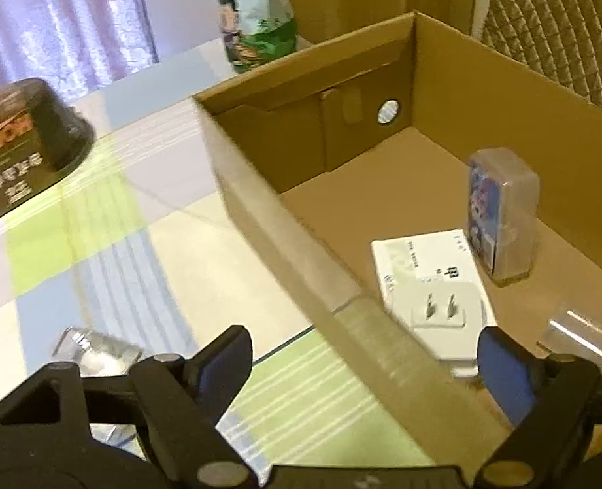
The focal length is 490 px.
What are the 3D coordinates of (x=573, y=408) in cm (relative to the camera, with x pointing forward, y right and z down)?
(7.2, 4.6, 3.0)

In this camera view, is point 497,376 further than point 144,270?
No

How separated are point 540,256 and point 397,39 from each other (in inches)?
8.58

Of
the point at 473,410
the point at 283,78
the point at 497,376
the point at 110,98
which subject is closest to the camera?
the point at 497,376

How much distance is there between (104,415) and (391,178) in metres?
0.38

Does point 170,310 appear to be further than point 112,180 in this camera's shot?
No

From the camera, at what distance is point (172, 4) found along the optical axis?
3.401 feet

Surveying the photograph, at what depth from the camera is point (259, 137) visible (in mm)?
378

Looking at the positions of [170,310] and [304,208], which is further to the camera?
[304,208]

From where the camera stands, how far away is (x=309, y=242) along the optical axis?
0.24 metres

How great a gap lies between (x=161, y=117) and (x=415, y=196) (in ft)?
1.01

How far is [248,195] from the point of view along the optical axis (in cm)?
30.7

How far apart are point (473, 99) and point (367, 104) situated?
95 mm

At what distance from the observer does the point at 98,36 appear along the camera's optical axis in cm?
129.1

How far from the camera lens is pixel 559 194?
1.127ft

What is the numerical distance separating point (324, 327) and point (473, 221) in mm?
133

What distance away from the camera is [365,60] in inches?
14.95

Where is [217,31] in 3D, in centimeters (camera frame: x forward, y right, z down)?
(85.8, -16.8, -39.9)

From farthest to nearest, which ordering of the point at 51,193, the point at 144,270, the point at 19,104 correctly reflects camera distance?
the point at 51,193 → the point at 19,104 → the point at 144,270

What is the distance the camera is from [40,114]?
0.45 m

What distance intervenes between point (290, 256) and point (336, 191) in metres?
0.15

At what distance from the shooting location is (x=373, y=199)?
1.378 ft

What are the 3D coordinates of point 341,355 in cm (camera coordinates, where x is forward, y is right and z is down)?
(31.7, 2.6, 7.3)
